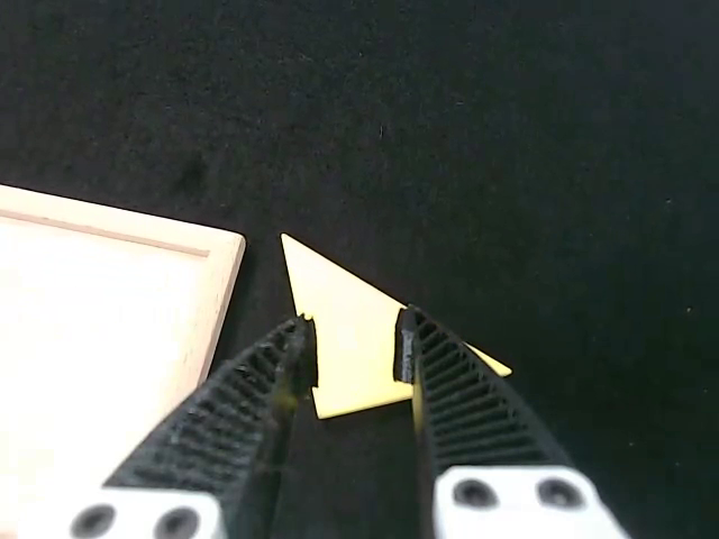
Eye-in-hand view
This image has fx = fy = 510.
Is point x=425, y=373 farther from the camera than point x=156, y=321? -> No.
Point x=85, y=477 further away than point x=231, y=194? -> No.
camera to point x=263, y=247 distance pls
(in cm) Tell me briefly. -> Maybe 20.0 centimeters.
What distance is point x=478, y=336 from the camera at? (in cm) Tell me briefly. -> Somewhere near 19.2 centimeters.
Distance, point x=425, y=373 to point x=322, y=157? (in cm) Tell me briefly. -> Looks like 12.8 centimeters.
